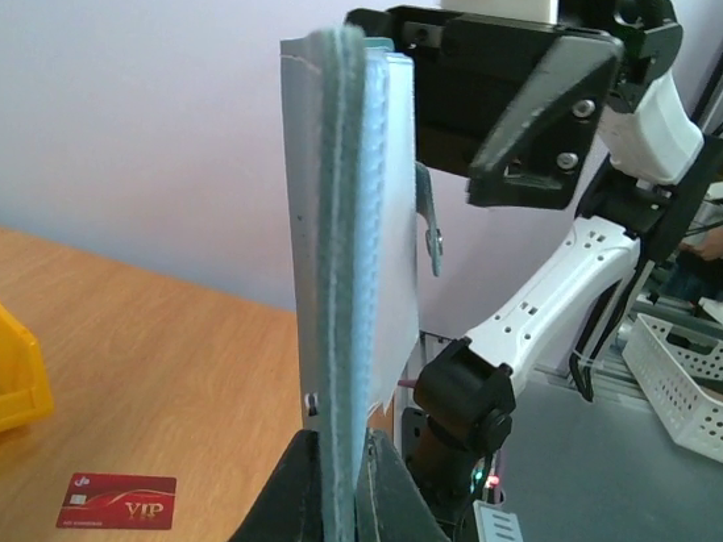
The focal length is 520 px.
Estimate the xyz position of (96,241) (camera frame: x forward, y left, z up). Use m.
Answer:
(0.776, 0.410, 0.046)

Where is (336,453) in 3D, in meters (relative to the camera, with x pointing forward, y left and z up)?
(0.073, 0.004, -0.026)

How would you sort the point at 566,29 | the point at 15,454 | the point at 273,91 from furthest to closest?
the point at 273,91, the point at 15,454, the point at 566,29

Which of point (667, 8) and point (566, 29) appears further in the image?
point (667, 8)

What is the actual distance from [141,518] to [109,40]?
60.1 centimetres

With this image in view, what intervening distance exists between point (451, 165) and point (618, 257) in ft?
1.017

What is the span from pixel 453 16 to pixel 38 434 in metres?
0.470

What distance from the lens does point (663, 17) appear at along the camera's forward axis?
1.003 ft

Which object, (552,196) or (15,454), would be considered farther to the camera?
(15,454)

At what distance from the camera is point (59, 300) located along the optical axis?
63.1cm

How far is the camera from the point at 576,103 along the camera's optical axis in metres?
0.188

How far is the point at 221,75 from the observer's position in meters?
0.682

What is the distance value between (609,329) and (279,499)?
2.660 ft

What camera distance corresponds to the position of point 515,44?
0.676 ft

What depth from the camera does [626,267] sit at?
504 millimetres

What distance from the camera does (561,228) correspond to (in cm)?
74.2

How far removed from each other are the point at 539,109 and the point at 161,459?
43.6cm

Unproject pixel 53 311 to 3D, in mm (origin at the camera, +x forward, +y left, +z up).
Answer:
(607, 376, -49)

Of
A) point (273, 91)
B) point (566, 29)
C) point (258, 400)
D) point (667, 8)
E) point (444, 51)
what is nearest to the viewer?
point (566, 29)

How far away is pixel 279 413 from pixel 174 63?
479mm

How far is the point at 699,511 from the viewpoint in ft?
2.008

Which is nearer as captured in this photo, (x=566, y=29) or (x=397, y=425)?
(x=566, y=29)

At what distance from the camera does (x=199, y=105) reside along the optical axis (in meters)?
0.698
